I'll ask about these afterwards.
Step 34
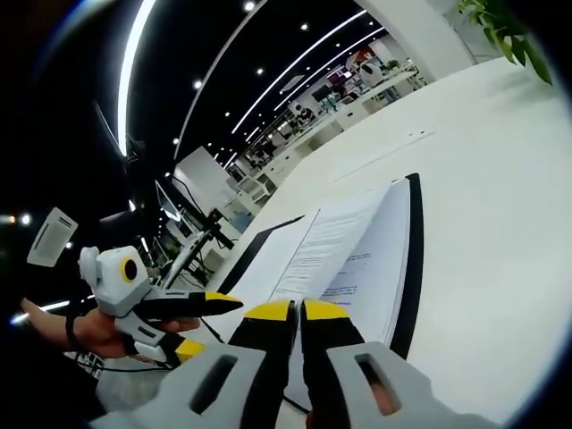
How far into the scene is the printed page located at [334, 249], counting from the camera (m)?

The depth is 0.25 metres.

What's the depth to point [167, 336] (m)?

About 0.12 metres.

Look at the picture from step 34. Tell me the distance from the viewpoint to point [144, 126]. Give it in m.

It's about 2.34 metres away.

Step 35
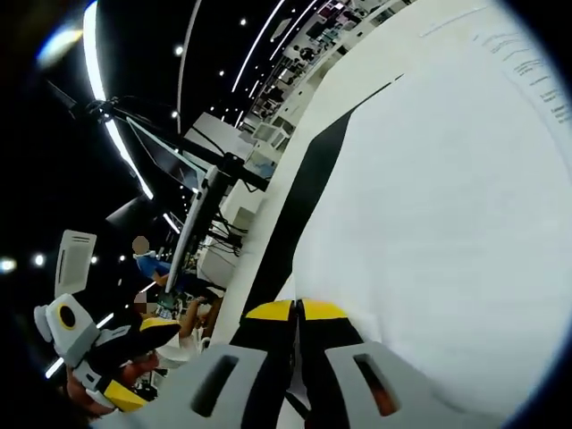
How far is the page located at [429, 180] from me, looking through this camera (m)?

The page located at [429, 180] sits about 0.08 metres away.

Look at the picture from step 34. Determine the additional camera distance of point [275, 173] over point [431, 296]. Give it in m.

2.81 metres more distance.

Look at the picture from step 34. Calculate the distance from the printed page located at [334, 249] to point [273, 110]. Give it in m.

About 6.34 metres apart.

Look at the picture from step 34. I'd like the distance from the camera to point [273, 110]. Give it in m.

About 5.43 metres.

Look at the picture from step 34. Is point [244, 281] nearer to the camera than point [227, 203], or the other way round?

It's point [244, 281].

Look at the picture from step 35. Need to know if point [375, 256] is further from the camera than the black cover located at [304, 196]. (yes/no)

no

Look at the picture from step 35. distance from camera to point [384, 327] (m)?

Its depth is about 0.07 metres.

